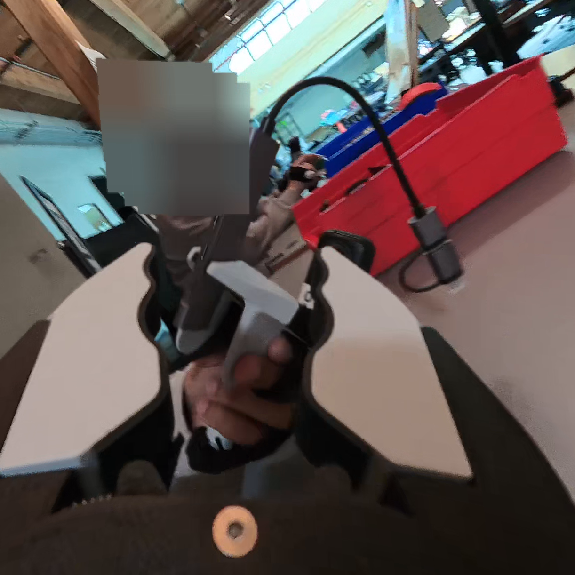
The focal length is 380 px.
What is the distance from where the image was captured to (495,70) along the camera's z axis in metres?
4.124

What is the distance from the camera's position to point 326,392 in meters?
0.078

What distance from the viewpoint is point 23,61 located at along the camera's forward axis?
12.191 feet

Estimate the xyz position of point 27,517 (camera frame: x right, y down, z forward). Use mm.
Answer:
(-38, 33, 52)

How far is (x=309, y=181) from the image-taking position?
114.5cm

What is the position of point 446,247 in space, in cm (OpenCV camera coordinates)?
(9.7, -2.7, 25.5)

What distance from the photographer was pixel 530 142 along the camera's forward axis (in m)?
0.442

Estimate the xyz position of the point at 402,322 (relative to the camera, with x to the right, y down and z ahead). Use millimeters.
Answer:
(27, 8, 99)

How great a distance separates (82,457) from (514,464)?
0.236 feet

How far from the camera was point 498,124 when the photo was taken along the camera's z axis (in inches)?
16.83

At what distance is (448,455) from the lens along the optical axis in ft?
0.231

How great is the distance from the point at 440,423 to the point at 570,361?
0.199 meters

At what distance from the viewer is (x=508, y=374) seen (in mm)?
246

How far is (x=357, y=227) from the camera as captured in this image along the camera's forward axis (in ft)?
1.434

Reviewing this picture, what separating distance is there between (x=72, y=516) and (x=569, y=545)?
2.74 inches
